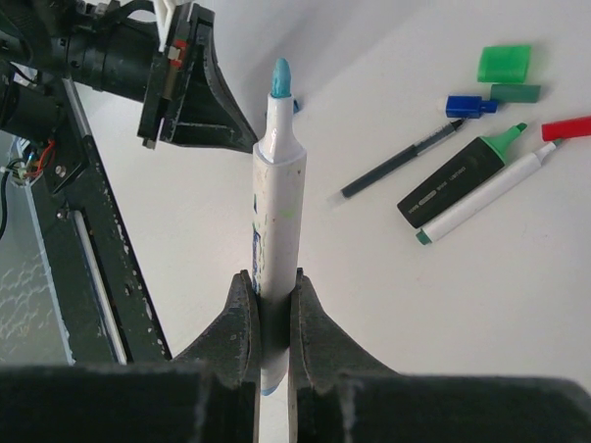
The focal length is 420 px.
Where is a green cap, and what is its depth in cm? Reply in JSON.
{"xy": [505, 59], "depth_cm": 29.3}
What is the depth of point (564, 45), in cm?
28.6
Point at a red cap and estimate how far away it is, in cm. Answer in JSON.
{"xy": [582, 126], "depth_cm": 26.5}
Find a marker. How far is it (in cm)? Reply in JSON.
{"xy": [279, 154], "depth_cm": 9.0}
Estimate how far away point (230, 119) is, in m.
0.356
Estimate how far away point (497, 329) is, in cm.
27.4
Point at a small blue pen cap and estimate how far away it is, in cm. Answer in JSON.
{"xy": [464, 107], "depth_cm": 30.0}
